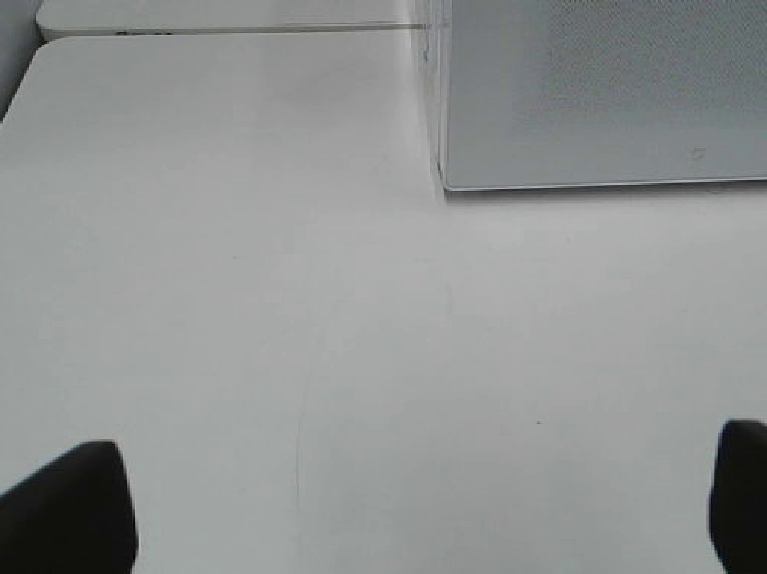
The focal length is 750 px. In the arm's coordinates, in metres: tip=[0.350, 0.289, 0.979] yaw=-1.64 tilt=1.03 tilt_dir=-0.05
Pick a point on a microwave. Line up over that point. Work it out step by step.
Microwave: at (670, 91)
Going straight down, the gripper lands: below the picture
Offset right in the picture ≈ 0.157 m
Offset up in the picture ≈ 0.365 m
Picture right, in the arm's axes = (cos(yaw), sin(yaw)) = (cos(-1.64), sin(-1.64)) = (-0.069, -0.998)
Picture up, in the arm's axes = (-sin(yaw), cos(yaw)) = (0.998, -0.069)
Move = offset right × picture right + offset up × picture up = 0.157 × (-0.069, -0.998) + 0.365 × (0.998, -0.069) = (0.353, -0.182) m
Goal = tip + move = (0.350, 0.289) + (0.353, -0.182) = (0.703, 0.107) m
Length of the move = √(0.353² + (-0.182)²) = 0.397 m
Lined up before the move (within 0.02 m)? 0.397 ≥ 0.02, so no
